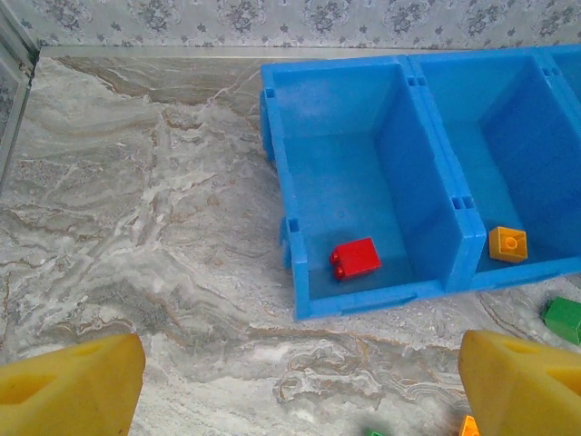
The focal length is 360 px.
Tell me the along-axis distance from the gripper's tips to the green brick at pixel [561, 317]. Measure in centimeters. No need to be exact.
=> 22cm.
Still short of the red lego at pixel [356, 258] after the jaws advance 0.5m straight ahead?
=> Nope.
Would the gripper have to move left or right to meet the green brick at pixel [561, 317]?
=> Right.
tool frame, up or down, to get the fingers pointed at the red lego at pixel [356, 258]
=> Down.
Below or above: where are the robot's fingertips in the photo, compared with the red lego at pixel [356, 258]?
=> Below.
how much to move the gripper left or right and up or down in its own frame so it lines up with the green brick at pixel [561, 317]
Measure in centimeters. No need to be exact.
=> 27cm to the right and 18cm down.
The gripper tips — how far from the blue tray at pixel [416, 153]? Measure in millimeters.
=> 302mm.
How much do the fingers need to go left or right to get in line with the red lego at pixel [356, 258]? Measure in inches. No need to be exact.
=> 2in to the right.
